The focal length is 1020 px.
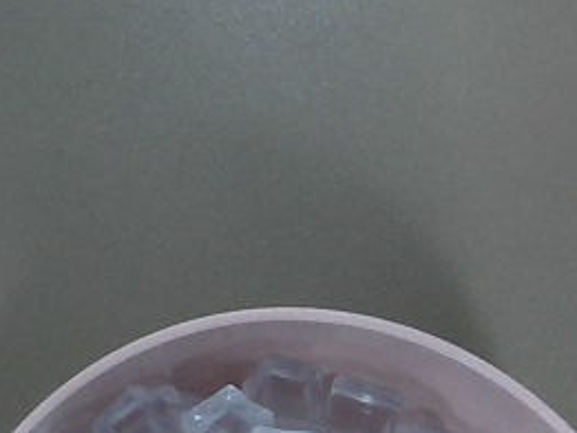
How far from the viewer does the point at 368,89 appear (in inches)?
15.23

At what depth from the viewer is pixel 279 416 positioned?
1.032 ft

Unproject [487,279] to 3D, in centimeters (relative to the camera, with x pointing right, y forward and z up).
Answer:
(7.1, 37.8, -2.2)

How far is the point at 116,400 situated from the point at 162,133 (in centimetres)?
11.8

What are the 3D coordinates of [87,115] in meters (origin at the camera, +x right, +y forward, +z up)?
(-0.076, 0.383, 0.038)

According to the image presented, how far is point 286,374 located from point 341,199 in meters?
0.083

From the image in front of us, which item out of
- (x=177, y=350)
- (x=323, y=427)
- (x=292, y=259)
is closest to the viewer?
(x=177, y=350)

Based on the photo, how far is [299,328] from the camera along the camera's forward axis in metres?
0.285

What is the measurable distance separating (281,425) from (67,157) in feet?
0.449

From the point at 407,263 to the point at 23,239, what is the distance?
0.142 metres

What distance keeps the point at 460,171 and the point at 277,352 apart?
0.115 metres

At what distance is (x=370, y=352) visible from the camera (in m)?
0.299

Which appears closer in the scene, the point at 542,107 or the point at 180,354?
the point at 180,354

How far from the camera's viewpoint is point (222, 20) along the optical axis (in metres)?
0.390

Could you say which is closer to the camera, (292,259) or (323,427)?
(323,427)

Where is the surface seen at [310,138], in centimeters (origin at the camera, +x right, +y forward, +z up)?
(0.8, 38.4, 2.9)

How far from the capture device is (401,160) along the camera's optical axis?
15.08 inches

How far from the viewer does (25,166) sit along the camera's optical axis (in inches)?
14.92

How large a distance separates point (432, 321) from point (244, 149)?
0.303ft

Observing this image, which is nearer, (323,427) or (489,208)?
(323,427)

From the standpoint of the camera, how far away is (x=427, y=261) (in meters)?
0.378

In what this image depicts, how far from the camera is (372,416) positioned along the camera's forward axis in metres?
0.328

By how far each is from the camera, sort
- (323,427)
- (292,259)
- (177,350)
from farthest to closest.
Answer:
(292,259)
(323,427)
(177,350)
